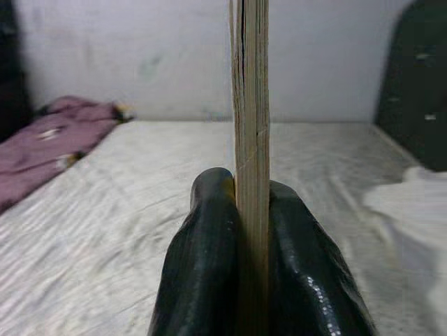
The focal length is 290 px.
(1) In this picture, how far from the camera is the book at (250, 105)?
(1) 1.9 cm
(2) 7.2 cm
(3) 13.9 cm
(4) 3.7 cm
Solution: 2
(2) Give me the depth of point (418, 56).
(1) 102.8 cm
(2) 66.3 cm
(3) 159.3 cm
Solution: 1
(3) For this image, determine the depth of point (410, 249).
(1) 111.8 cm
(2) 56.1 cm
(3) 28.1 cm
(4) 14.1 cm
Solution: 2
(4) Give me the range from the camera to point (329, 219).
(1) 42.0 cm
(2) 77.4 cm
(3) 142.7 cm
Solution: 2
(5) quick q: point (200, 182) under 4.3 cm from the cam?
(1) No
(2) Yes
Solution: 1
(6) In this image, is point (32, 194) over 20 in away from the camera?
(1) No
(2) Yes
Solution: 2
